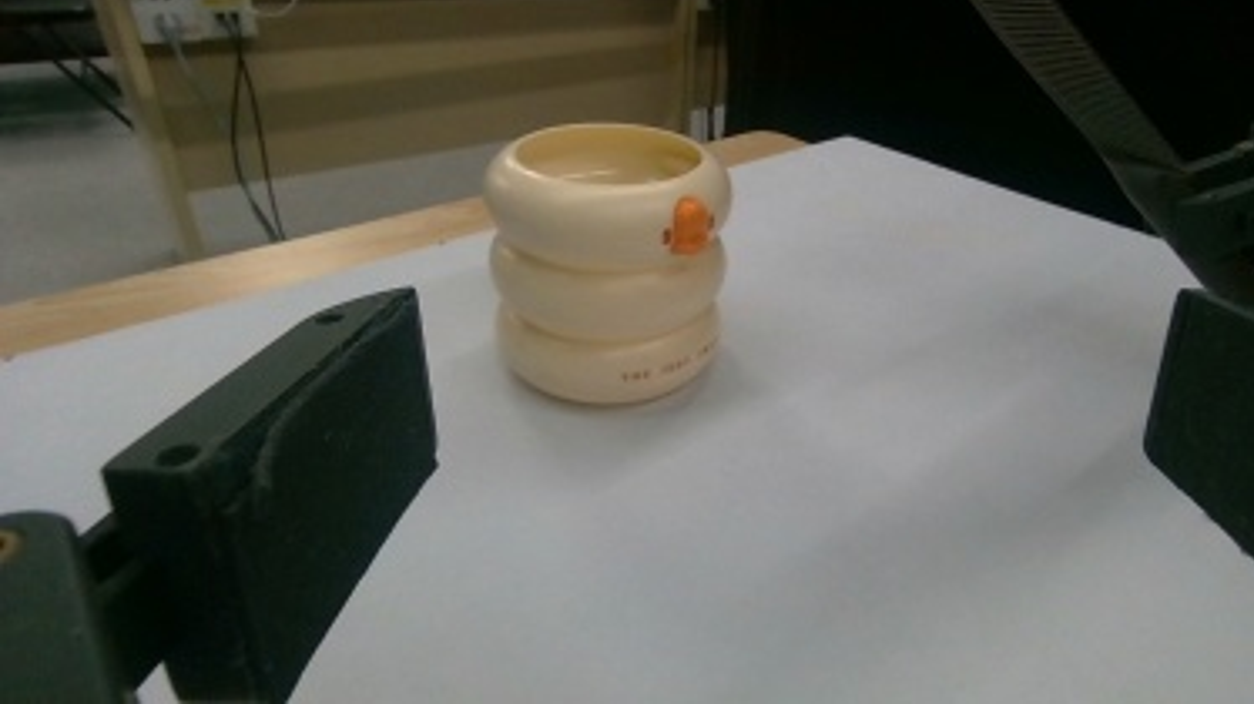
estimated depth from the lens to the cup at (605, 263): 27.5cm
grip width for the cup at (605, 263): 9.8cm
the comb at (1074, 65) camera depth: 24.7cm
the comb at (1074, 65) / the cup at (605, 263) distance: 17.9cm
